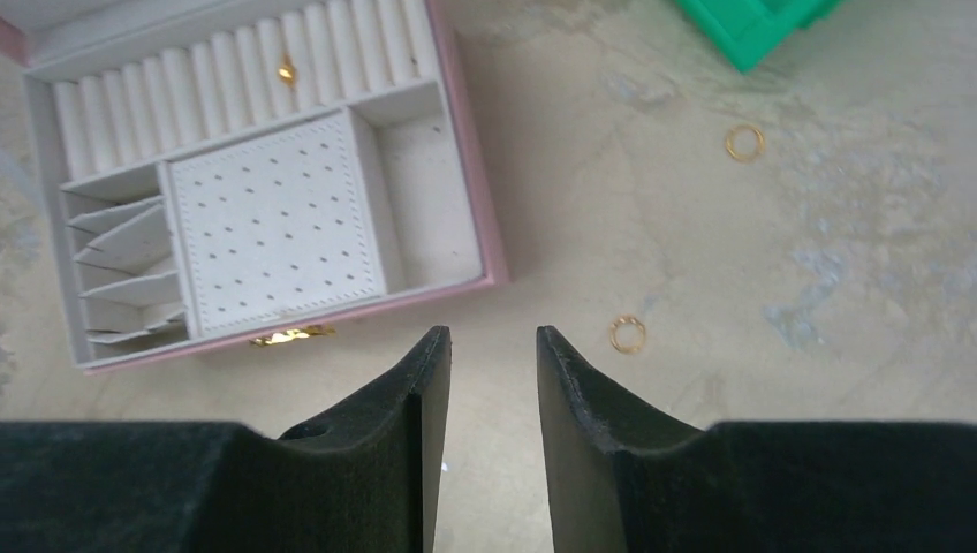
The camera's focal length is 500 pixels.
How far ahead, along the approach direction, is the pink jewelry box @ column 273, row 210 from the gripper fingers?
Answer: About 10.8cm
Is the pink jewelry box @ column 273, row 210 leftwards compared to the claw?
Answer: Yes
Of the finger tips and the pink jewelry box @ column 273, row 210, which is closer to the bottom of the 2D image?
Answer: The finger tips
